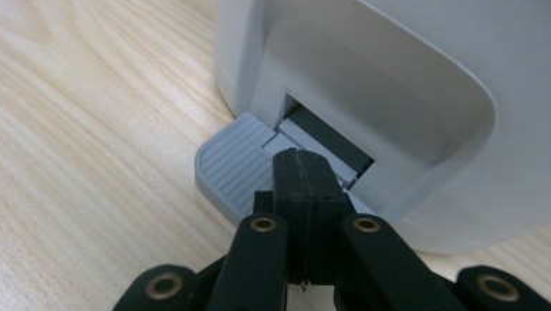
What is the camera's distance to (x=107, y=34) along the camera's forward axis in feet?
0.511

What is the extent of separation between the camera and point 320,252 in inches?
2.99

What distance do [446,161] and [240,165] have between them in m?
0.066

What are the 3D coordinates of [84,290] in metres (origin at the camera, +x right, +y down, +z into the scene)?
(-0.057, 0.040, 0.089)

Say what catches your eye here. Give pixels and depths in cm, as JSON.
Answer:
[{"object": "pedal", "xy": [232, 168], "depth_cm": 11.1}]

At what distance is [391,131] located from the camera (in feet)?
0.306

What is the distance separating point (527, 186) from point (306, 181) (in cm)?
5.4

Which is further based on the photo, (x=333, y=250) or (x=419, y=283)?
(x=333, y=250)

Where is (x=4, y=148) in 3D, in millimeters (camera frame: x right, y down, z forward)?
(-98, -3, 108)

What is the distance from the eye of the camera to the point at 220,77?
13.1 cm

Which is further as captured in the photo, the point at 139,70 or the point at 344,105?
the point at 139,70

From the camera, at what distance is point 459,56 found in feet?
0.209

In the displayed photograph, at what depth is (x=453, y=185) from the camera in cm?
8.5

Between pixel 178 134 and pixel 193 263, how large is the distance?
0.055 meters

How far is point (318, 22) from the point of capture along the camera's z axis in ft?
0.272

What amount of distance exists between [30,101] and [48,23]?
0.179 feet

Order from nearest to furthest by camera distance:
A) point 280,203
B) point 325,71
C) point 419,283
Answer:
point 419,283 < point 280,203 < point 325,71

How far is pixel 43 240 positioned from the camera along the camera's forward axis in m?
0.094
